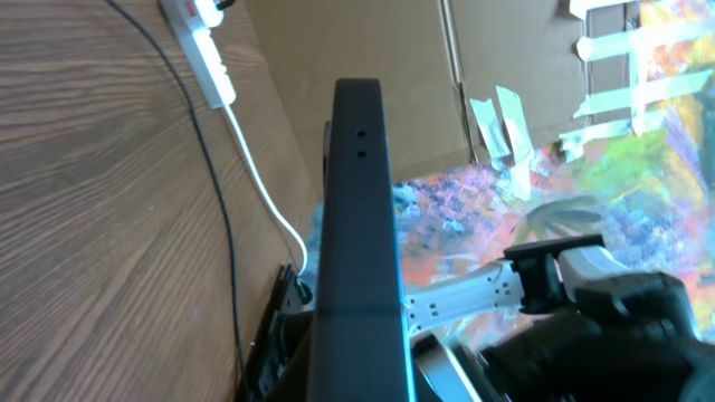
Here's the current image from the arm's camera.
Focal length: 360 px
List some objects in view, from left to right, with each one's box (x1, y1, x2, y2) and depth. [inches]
- white power strip: [160, 0, 307, 275]; 18.3 in
- cardboard sheet: [248, 0, 470, 193]; 34.3 in
- colorful painting: [394, 0, 715, 348]; 41.8 in
- cardboard sheet: [452, 0, 627, 146]; 34.8 in
- cardboard sheet: [584, 4, 630, 125]; 36.0 in

